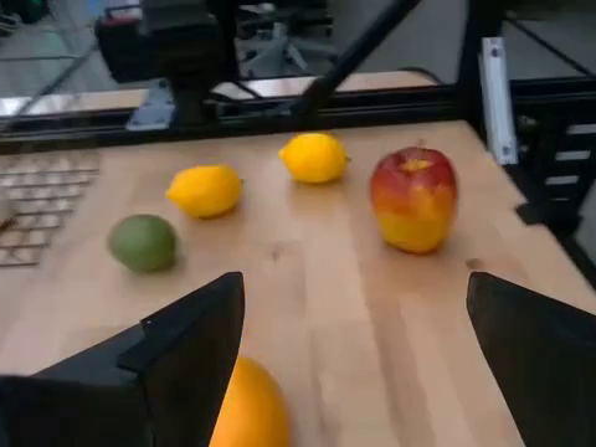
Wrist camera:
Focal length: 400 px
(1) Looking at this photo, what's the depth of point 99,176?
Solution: 19.0 in.
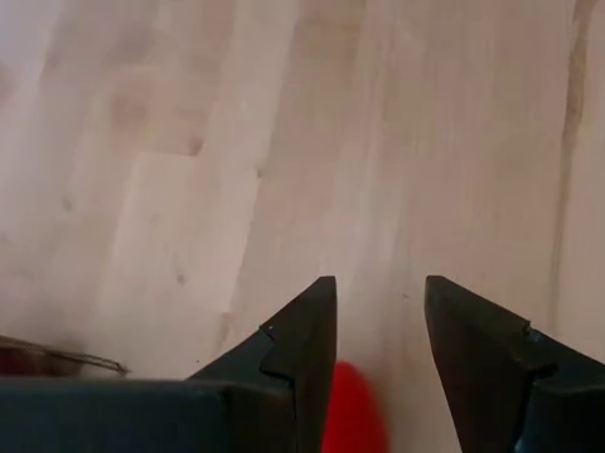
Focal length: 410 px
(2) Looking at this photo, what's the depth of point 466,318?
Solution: 3.0 in.
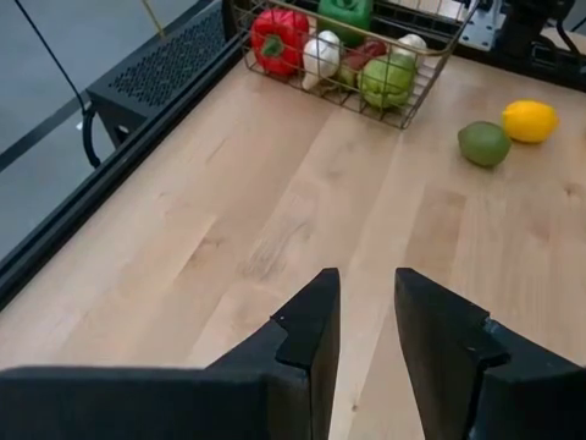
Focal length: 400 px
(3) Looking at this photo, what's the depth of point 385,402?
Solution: 12.0 in.
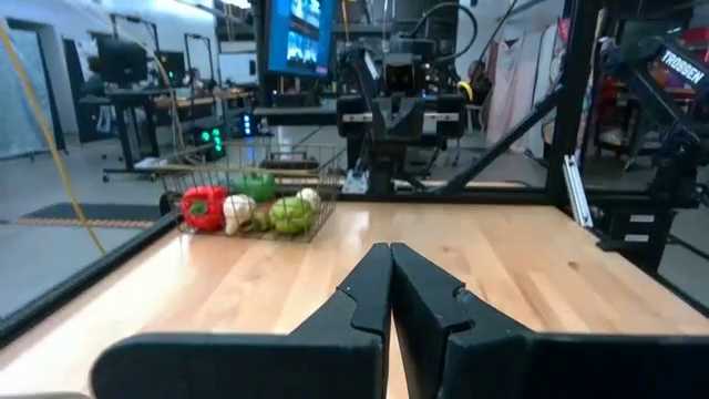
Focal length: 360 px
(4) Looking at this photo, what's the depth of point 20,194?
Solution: 141.5 in.
